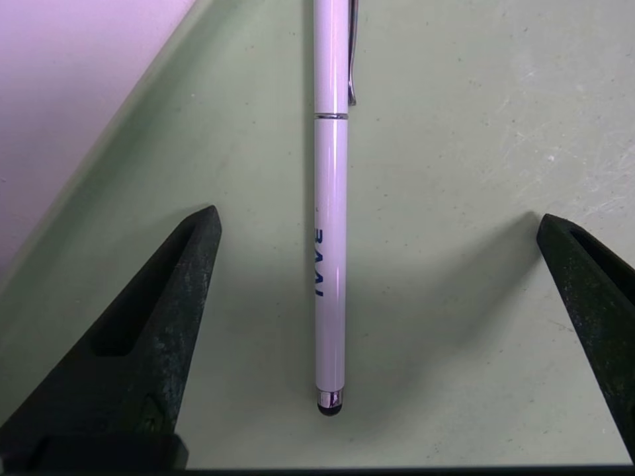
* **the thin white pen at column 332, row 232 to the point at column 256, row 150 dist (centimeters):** 3.3
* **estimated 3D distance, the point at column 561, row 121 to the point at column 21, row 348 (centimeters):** 18.2
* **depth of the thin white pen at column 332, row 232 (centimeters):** 12.2
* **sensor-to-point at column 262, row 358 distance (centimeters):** 14.0
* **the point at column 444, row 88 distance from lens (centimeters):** 11.9
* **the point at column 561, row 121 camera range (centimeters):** 11.9
